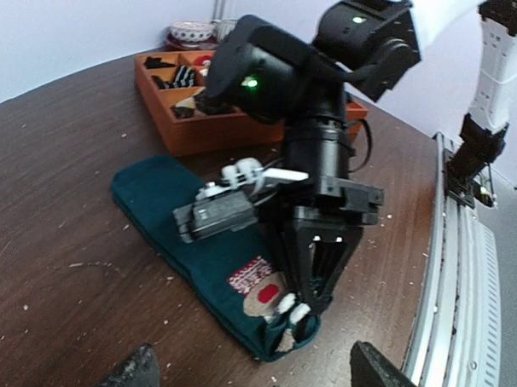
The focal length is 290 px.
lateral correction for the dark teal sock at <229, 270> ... left
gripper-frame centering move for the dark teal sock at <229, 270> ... left: 2.2cm, down: 5.8cm
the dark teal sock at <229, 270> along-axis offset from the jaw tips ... 13.3cm
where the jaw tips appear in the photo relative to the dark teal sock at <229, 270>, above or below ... below
